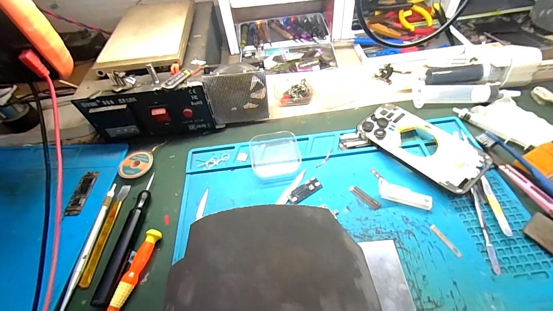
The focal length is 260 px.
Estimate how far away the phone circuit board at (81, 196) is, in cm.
33.7
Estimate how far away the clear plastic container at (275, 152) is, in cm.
33.8
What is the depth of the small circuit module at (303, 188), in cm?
31.0
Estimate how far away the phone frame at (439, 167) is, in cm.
32.6
